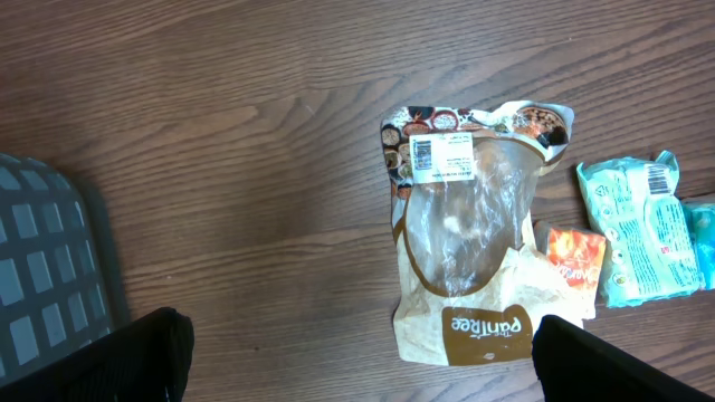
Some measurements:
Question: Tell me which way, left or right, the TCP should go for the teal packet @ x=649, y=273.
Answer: Right.

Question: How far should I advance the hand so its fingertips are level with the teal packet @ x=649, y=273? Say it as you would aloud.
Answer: Six inches.

